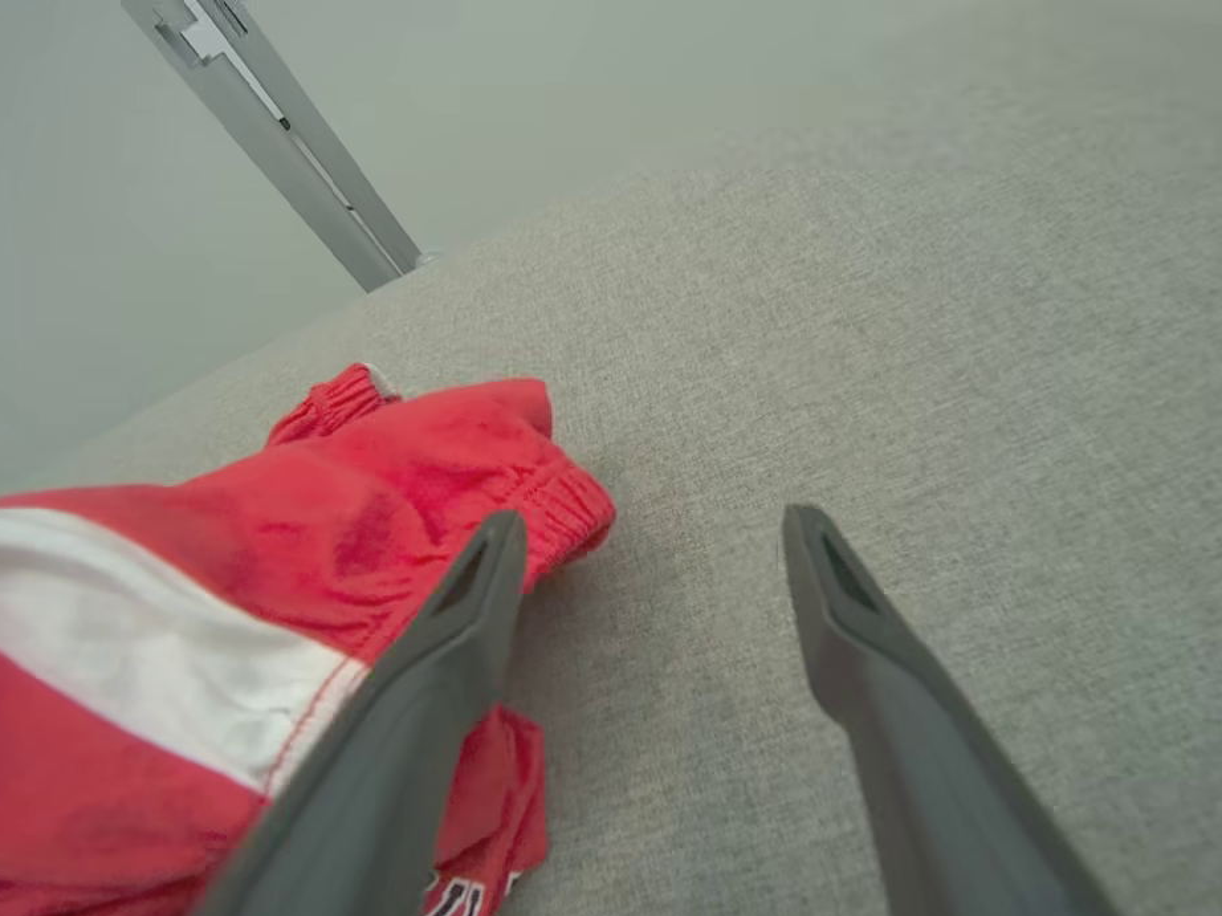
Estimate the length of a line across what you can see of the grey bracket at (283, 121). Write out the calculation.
True span ≈ 7.2 cm
Edges: (246, 152), (309, 101)
Apparent span = √((309 - 246)² + (152 - 101)²) = 81 px
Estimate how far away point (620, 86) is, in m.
0.586
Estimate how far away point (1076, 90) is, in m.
0.239
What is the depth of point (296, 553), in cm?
12.4
